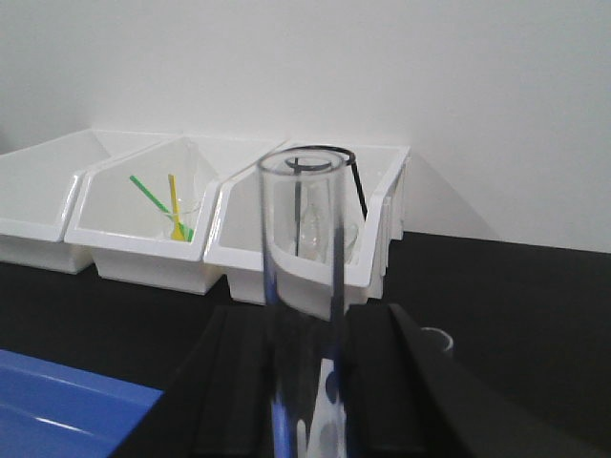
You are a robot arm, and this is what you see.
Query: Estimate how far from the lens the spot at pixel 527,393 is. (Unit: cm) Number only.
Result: 34.8
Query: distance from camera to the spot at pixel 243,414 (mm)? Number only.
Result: 71
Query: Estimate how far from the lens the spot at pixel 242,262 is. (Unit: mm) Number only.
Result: 418
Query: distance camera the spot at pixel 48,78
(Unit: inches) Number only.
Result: 27.2
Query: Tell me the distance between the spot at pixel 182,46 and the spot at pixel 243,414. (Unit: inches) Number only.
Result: 23.9
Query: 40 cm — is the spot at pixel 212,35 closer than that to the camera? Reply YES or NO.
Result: NO.
